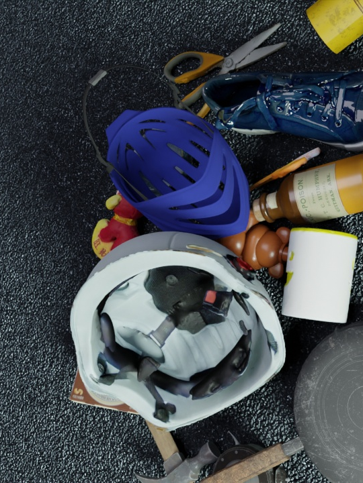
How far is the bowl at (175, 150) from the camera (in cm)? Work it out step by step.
Edges: (142, 130), (190, 180)
Actual size parallel to the image plane ≈ 10.5 cm
Size in the image = √((190 - 142)² + (180 - 130)²) = 69 px
Focal length ≈ 620 px
Depth = focal length · actual size / size in the image = 620 · 10.5 / 69 = 94.3 cm
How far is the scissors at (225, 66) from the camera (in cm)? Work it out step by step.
Edges: (180, 83), (276, 23)
Actual size parallel to the image plane ≈ 17.1 cm
Size in the image = √((276 - 180)² + (83 - 23)²) = 113 px
Depth = focal length · actual size / size in the image = 620 · 17.1 / 113 = 93.8 cm
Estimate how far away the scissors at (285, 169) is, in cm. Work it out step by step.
Edges: (250, 190), (320, 150)
Actual size parallel to the image plane ≈ 10.9 cm
Size in the image = √((320 - 250)² + (190 - 150)²) = 81 px
Depth = focal length · actual size / size in the image = 620 · 10.9 / 81 = 83.4 cm
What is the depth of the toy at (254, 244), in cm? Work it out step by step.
Edges: (218, 240), (285, 270)
Actual size parallel to the image plane ≈ 9.8 cm
Size in the image = √((285 - 218)² + (270 - 240)²) = 73 px
Depth = focal length · actual size / size in the image = 620 · 9.8 / 73 = 83.2 cm
